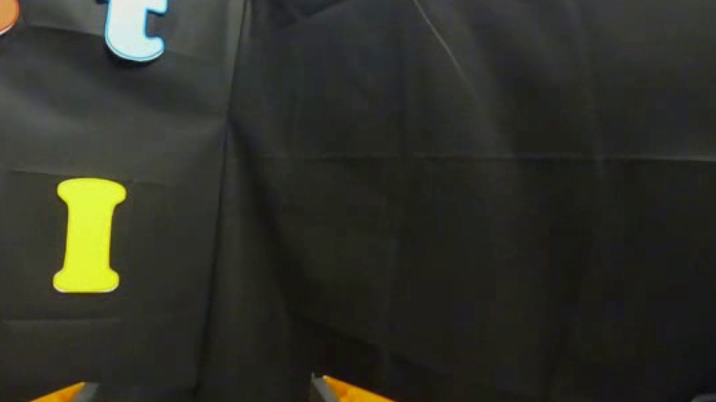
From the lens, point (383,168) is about 72.5 centimeters away.
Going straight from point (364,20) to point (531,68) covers 36.9 centimeters.
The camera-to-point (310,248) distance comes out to 84.5 centimeters.
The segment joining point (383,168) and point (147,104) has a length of 63.4 centimeters.
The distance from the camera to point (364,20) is 76.5 centimeters.
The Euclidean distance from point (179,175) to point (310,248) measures 43.9 centimeters.
